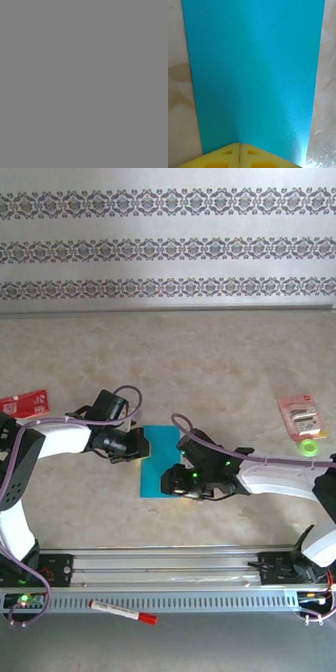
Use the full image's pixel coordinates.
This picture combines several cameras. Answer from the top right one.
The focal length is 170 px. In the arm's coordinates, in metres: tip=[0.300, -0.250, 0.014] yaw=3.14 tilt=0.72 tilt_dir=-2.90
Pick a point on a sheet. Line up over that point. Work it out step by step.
Sheet: at (254, 63)
Going straight down, the gripper lands at: (237, 150)
Offset right in the picture ~ 0.010 m
Offset up in the picture ~ 0.048 m
Picture right, in the arm's axes = (cos(yaw), sin(yaw)) = (cos(3.14), sin(3.14)) = (-1.000, 0.002)
Picture up, in the arm's axes = (-sin(yaw), cos(yaw)) = (-0.002, -1.000)
Move = offset right * picture right + offset up * picture up = 0.010 * (-1.000, 0.002) + 0.048 * (-0.002, -1.000) = (-0.010, -0.048) m
Goal = tip + move = (0.300, -0.250) + (-0.010, -0.048) = (0.290, -0.298) m
Length of the move = sqrt((-0.010)**2 + (-0.048)**2) = 0.049 m
Lined up to begin with (within 0.02 m)? 0.049 >= 0.02, so no
